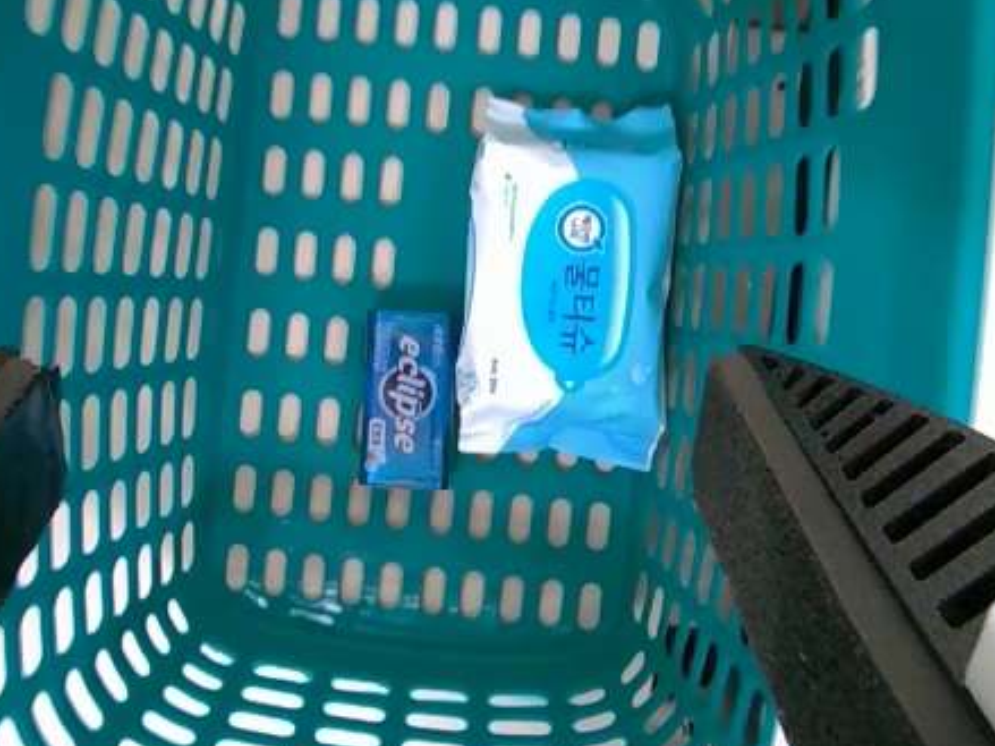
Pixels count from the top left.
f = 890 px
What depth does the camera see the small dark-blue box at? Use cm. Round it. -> 38
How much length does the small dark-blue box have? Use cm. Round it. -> 7
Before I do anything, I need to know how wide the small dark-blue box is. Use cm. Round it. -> 4
